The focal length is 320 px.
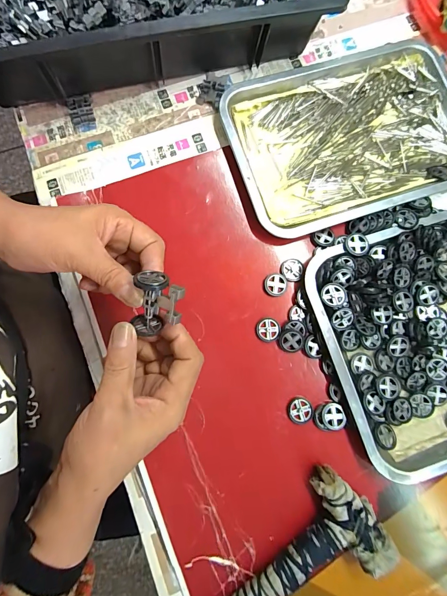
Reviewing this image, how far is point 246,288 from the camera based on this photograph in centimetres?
38.7

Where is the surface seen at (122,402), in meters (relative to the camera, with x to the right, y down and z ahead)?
(-0.073, 0.073, 0.234)

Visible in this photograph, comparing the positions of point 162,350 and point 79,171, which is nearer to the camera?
point 162,350

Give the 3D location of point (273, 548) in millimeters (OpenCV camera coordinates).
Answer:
(49, 257, 366)

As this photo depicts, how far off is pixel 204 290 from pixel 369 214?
219mm

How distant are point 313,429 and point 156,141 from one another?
393 mm

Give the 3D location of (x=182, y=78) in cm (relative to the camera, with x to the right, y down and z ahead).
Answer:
(-5.5, -29.7, 40.5)

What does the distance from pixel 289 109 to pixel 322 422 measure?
0.39m

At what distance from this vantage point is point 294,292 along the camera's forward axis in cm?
39.2

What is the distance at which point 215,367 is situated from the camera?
1.258ft

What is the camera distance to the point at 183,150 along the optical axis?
39.6 centimetres

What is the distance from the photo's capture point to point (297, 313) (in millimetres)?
388

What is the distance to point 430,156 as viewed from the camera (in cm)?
42.3

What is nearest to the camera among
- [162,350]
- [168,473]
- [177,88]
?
[162,350]

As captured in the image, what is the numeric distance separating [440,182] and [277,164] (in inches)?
7.95

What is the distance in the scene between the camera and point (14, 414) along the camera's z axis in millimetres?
240

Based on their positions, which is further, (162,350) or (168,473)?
(168,473)

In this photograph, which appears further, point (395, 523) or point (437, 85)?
point (437, 85)

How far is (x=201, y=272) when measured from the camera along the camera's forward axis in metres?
0.39

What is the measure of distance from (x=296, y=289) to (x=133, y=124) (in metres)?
0.30

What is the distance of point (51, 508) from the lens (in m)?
0.24

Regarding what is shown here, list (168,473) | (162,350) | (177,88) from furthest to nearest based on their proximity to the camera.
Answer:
(177,88)
(168,473)
(162,350)

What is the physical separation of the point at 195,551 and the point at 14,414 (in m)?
0.24
